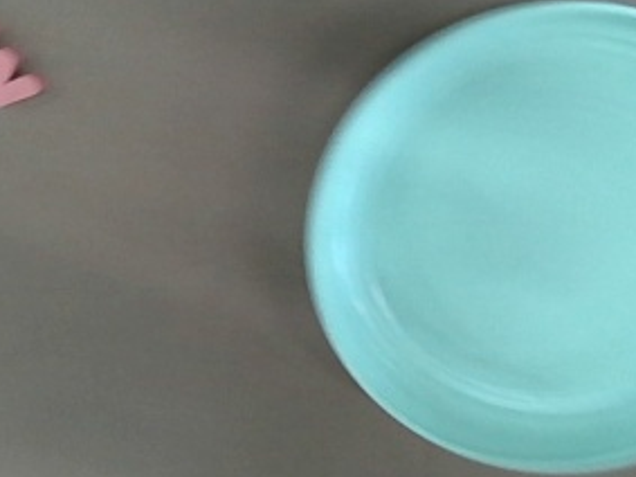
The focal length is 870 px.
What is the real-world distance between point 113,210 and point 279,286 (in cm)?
7.9

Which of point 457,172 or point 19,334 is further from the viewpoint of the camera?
point 19,334

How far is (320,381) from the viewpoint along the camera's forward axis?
0.400 metres

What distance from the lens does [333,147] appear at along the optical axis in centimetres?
32.9

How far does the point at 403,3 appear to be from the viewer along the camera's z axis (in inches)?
13.02

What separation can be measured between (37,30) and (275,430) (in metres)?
0.207

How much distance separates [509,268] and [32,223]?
0.209 m

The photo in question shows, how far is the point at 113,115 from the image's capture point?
0.366 metres

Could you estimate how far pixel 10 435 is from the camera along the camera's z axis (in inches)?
17.18

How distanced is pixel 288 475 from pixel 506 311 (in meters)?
0.136

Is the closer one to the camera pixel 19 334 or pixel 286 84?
pixel 286 84

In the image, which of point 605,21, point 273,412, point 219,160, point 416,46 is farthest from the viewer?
point 273,412

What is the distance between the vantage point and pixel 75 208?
15.15 inches

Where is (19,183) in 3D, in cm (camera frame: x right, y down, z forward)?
(-12.9, -2.4, 38.4)

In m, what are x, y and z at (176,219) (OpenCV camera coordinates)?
(-0.061, -0.009, 0.380)

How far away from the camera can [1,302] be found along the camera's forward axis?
0.408m

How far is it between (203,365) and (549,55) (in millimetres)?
206

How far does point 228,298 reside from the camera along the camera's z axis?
39.0 cm

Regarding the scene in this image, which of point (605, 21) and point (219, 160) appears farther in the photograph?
point (219, 160)

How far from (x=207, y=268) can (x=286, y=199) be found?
0.049 m

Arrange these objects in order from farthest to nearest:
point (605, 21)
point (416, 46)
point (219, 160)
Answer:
point (219, 160)
point (416, 46)
point (605, 21)

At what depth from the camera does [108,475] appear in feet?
1.433

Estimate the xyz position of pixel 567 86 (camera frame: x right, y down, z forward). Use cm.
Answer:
(9.6, -5.9, 32.9)
